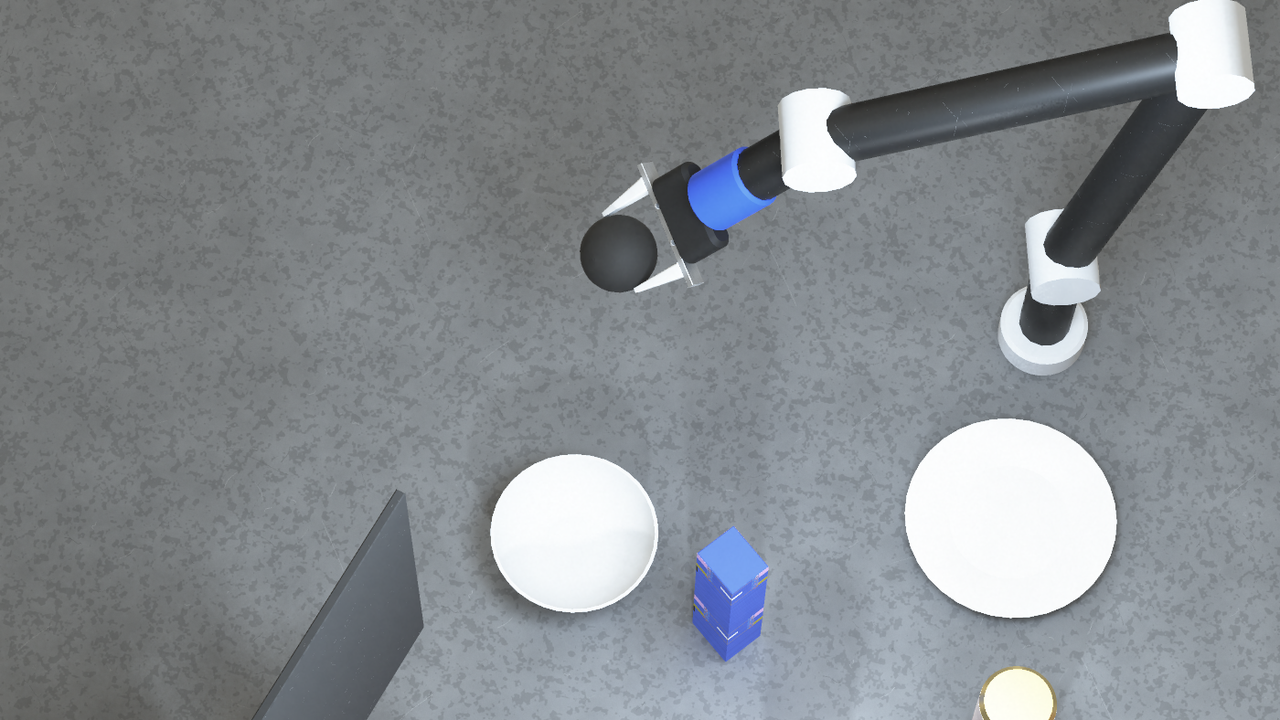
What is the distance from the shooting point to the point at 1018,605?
132.76 inches

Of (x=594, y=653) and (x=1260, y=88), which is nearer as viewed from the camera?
(x=594, y=653)

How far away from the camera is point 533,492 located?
3.399 meters

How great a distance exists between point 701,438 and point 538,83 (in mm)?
386

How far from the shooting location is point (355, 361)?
3469 millimetres

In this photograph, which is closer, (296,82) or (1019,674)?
(1019,674)

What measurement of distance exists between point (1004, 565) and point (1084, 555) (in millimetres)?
72

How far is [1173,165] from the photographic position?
3.550 metres

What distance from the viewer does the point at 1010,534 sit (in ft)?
11.179

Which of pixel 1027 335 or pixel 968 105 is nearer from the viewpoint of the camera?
pixel 968 105

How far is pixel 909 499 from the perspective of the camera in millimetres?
3406

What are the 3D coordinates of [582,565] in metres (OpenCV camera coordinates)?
(-0.051, 0.182, 3.393)

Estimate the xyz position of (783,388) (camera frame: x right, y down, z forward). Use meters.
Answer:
(0.130, 0.026, 3.463)

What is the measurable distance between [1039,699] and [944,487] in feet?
0.873

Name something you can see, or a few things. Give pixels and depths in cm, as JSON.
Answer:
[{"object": "plate", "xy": [1010, 518], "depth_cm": 341.3}, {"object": "box", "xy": [730, 593], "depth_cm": 319.5}]

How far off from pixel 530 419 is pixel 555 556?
134mm

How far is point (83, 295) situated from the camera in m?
3.492

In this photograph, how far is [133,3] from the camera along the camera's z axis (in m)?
3.605
